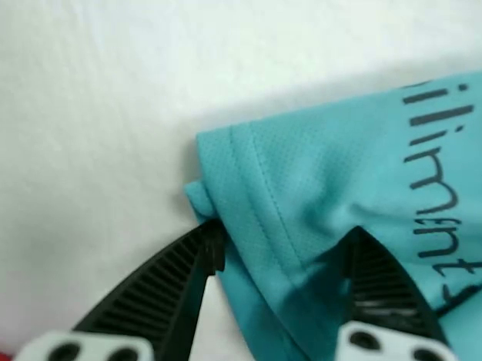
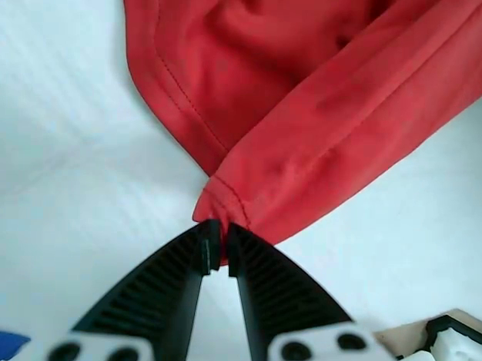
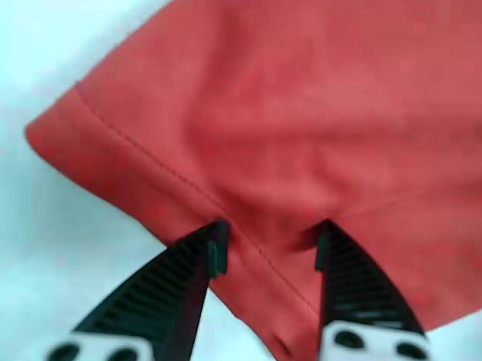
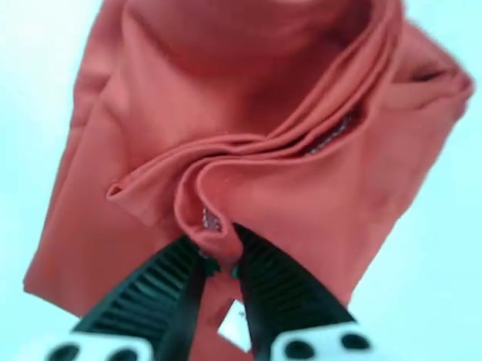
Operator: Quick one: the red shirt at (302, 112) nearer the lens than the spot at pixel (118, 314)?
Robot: no
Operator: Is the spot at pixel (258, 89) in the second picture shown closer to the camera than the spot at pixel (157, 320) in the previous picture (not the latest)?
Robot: no
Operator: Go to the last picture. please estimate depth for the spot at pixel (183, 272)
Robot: approximately 0.103 m
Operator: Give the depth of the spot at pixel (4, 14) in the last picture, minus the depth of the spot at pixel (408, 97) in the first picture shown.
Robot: 0.021 m
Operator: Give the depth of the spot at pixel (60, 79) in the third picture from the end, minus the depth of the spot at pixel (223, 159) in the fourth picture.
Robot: 0.050 m
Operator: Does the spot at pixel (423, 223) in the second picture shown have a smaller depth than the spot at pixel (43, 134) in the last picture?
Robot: no
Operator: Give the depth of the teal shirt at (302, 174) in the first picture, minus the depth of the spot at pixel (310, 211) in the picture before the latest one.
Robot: -0.031 m
